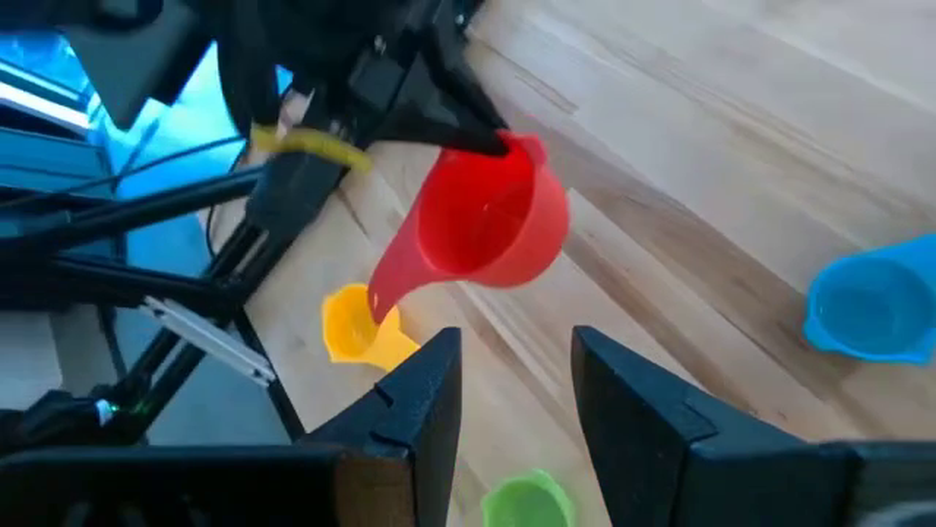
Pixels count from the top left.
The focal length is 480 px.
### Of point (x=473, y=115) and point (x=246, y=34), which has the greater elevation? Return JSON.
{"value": "point (x=246, y=34)"}

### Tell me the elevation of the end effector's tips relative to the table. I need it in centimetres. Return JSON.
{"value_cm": 27.0}

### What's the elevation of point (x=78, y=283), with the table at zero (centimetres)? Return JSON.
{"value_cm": 17.2}

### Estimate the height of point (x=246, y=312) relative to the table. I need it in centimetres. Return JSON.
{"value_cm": 0.0}

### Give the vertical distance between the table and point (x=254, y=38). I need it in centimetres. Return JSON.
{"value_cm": 27.3}

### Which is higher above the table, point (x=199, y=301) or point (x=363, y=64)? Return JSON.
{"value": "point (x=363, y=64)"}

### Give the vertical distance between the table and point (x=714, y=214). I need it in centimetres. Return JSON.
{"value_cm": 0.0}

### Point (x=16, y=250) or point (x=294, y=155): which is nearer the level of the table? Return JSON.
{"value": "point (x=16, y=250)"}

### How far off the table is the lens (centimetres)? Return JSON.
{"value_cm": 37.3}

